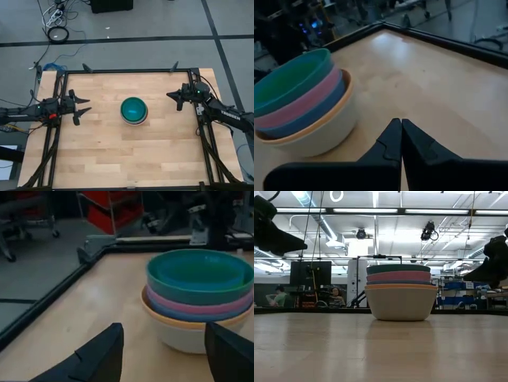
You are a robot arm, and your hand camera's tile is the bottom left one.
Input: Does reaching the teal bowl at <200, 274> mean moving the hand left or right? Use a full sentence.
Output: With the gripper as reference, the teal bowl at <200, 274> sits to the right.
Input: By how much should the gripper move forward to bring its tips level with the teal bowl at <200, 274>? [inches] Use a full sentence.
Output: Looking down the gripper's axis, the fingertips are behind the teal bowl at <200, 274> by 11.1 inches.
